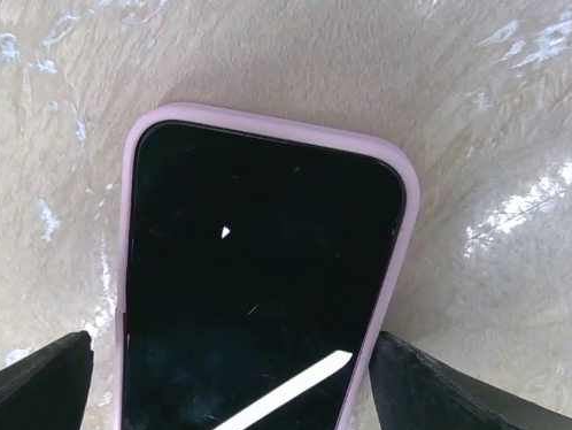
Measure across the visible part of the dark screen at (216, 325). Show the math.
Actual size ~ 7.6 cm
Edges: (117, 307), (371, 354)
Size in pixels = sqrt((371 - 117)**2 + (354 - 307)**2) = 258 px
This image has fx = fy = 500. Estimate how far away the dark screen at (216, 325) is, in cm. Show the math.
Distance from the camera = focal length * actual size / size in pixels = 500 * 7.6 / 258 = 14.7 cm
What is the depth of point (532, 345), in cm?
14.3
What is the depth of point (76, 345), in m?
0.133
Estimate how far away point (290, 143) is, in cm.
12.2
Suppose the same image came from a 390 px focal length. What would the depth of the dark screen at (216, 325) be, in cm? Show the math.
Distance from the camera = focal length * actual size / size in pixels = 390 * 7.6 / 258 = 11.5 cm
